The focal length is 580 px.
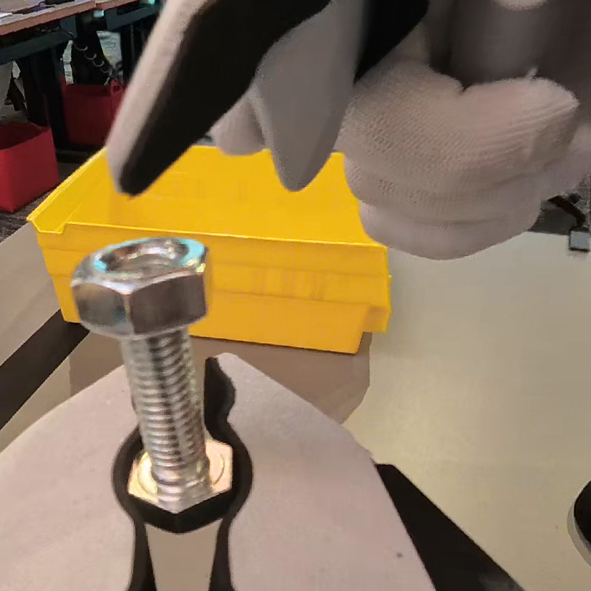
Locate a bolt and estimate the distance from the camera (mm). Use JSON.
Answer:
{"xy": [167, 416], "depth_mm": 79}

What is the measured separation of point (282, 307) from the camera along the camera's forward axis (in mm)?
480

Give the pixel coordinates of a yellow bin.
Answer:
(222, 277)

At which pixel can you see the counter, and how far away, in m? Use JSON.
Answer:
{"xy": [501, 395], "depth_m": 0.477}

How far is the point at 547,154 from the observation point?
5.99 inches

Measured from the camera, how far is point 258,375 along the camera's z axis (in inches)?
4.62

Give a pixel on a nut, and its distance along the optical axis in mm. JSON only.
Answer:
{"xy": [139, 294], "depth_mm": 66}

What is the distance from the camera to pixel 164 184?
64.0cm
